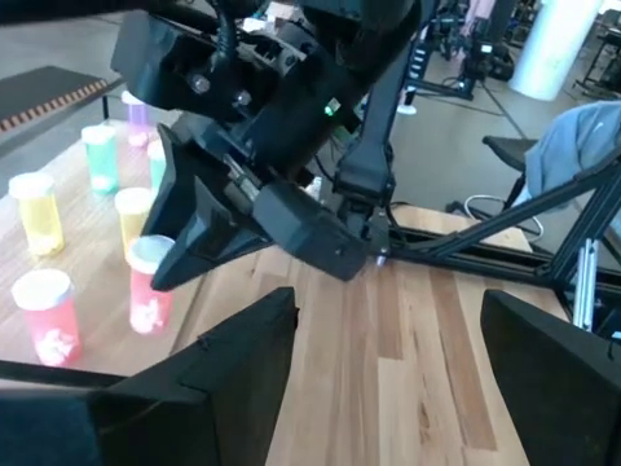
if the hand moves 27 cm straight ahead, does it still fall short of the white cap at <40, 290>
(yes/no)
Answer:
no
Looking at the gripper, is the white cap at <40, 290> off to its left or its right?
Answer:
Hmm, left.
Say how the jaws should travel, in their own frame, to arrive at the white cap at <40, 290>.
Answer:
Move 19.3 cm to the left, 5.5 cm down and 11.6 cm forward.
